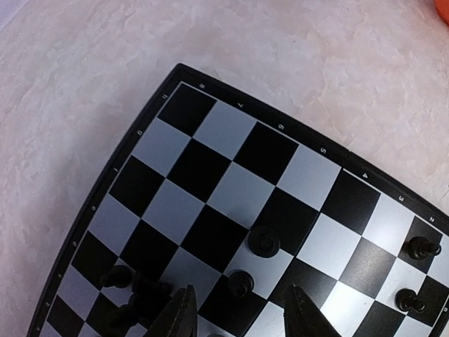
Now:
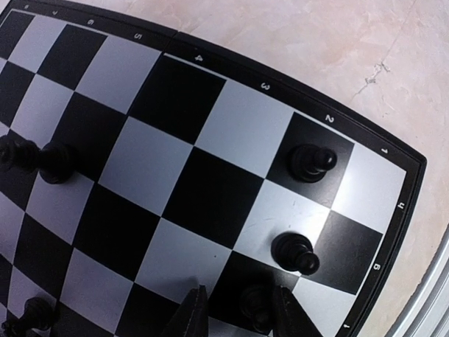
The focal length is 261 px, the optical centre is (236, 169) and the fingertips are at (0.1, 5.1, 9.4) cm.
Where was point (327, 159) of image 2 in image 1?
[437, 249]
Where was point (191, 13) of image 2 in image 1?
[346, 128]
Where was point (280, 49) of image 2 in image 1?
[403, 164]
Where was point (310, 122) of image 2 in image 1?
[422, 222]
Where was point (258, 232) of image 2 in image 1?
[389, 289]
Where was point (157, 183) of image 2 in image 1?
[337, 259]
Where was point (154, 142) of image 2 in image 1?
[337, 232]
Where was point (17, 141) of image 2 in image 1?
[215, 216]
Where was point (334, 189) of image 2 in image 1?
[429, 262]
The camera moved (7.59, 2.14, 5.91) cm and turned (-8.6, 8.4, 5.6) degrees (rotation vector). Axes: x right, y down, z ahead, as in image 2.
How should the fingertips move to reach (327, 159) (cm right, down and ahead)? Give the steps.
In image 1: (437, 249)
Lens distortion: too large to triangulate
Depth by eye ≈ 8.3 cm
Right of the camera ≈ 3.1 cm
Down from the camera ≈ -0.3 cm
Offset = (right, down, depth) - fingertips = (3.1, -0.3, 8.3) - (0.1, 5.1, 9.4) = (3.0, -5.4, -1.1) cm
Would closing now pinch that exact spot? no
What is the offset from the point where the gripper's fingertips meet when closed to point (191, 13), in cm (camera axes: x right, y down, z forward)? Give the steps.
In image 1: (346, 128)
Lens distortion: too large to triangulate
Depth by eye ≈ 12.5 cm
Right of the camera ≈ -2.5 cm
Down from the camera ≈ -8.6 cm
Offset = (right, down, depth) - fingertips = (-2.5, -8.6, 12.5) - (0.1, 5.1, 9.4) = (-2.6, -13.7, 3.1) cm
Would closing now pinch that exact spot? no
